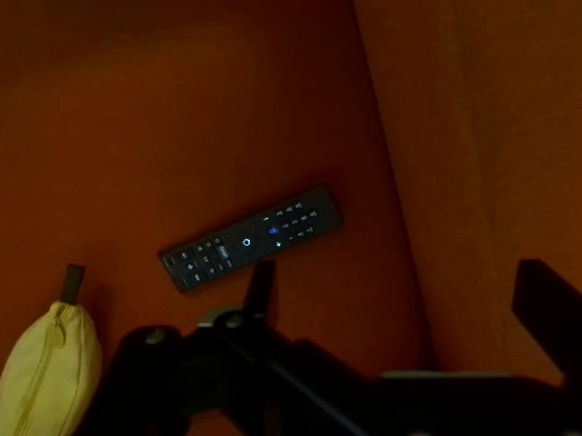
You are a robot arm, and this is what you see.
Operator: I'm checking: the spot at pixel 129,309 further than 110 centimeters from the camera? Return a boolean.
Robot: False
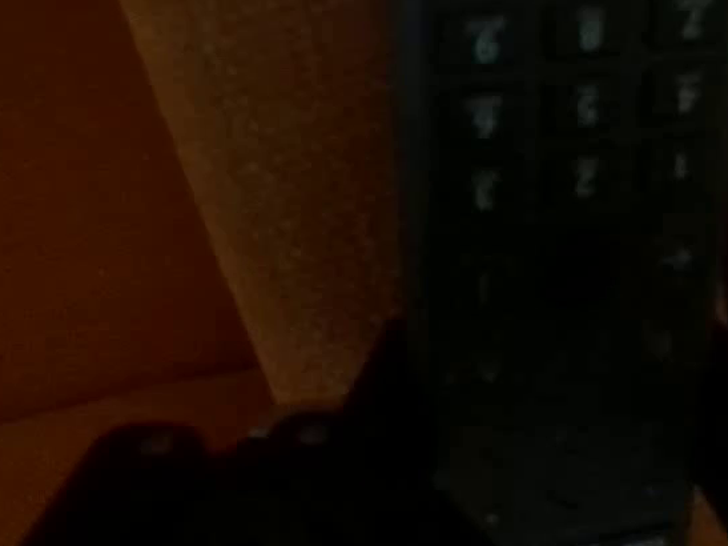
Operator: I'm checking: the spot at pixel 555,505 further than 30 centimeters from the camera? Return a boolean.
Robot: False
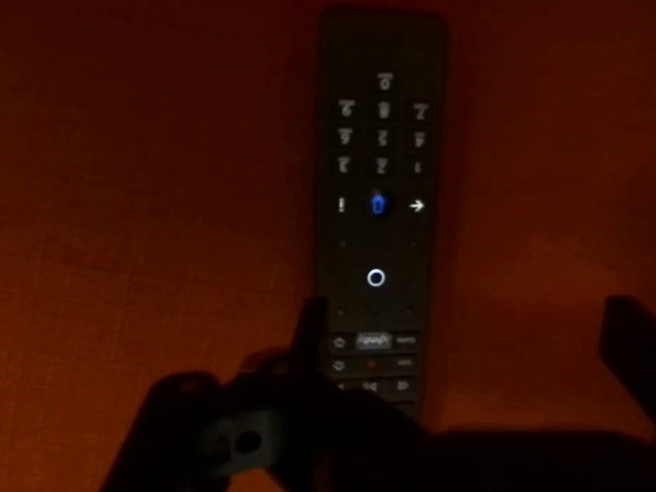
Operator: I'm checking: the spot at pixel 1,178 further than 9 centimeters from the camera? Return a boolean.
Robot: True
